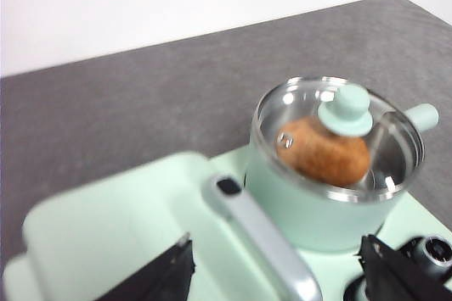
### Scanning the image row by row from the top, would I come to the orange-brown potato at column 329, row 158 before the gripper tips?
Yes.

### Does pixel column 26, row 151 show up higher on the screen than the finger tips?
Yes.

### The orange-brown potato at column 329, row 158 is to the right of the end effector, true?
yes

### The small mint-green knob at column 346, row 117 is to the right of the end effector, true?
yes

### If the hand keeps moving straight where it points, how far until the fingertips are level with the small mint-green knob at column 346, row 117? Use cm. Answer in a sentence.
The along-axis distance from the fingertips to the small mint-green knob at column 346, row 117 works out to 21.3 centimeters.

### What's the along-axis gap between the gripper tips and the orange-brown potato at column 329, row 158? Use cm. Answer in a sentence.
Looking down the gripper's axis, the fingertips are behind the orange-brown potato at column 329, row 158 by 22.4 centimeters.

